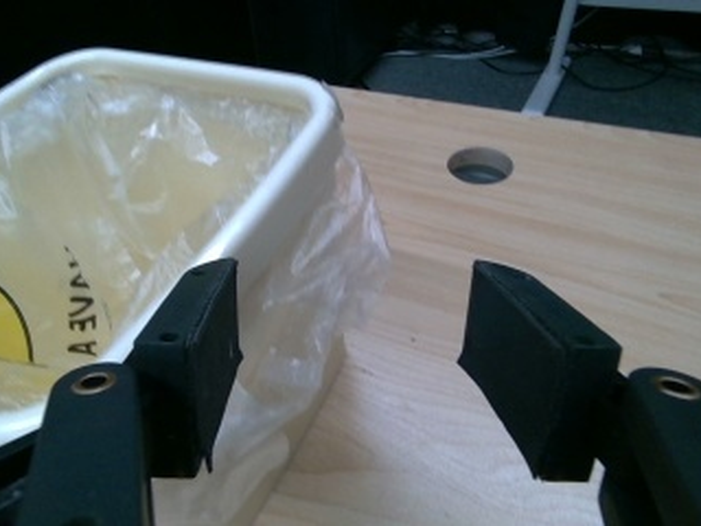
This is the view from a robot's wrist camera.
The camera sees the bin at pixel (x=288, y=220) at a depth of 15.7 cm.
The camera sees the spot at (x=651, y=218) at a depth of 33.4 cm.
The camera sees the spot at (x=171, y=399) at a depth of 6.6 cm.
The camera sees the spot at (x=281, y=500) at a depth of 22.4 cm.
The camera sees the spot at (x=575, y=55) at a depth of 180.9 cm.
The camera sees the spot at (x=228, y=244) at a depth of 12.5 cm.
